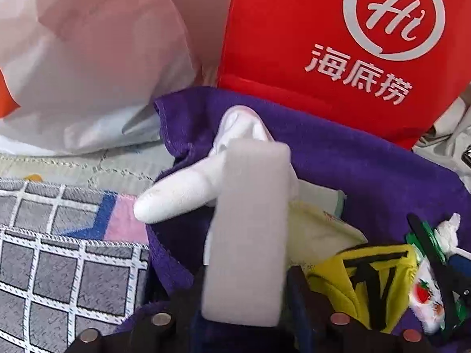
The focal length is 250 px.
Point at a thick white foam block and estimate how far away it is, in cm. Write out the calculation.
Location: (245, 271)
Endpoints: (213, 227), (286, 237)
Size in the image = √((286 - 213)² + (237 - 227)²) = 74 px
Real size ≈ 3.0 cm
Distance from the camera = focal length × real size / size in the image = 250 × 3.0 / 74 = 10.1 cm
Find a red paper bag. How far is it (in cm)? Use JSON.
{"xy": [368, 32], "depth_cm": 12.9}
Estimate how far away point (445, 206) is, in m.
0.233
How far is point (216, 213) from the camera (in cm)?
9.7
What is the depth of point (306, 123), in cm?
20.2
